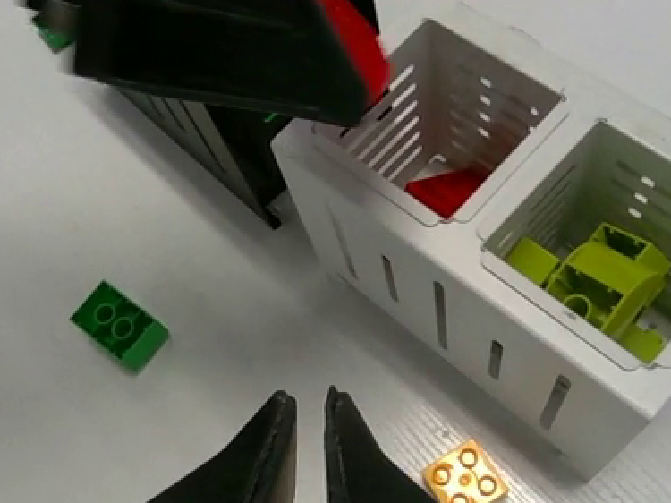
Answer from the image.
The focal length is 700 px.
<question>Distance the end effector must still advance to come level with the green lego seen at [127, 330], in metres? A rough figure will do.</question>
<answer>Around 0.18 metres.</answer>
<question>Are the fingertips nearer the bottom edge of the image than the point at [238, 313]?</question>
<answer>Yes.</answer>
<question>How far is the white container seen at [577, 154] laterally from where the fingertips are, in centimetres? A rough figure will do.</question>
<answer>10 centimetres to the right.</answer>
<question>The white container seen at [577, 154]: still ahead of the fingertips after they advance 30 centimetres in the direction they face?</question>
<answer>No.</answer>
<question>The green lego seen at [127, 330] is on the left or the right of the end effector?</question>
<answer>Left.</answer>
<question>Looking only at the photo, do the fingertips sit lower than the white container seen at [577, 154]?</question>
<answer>Yes.</answer>
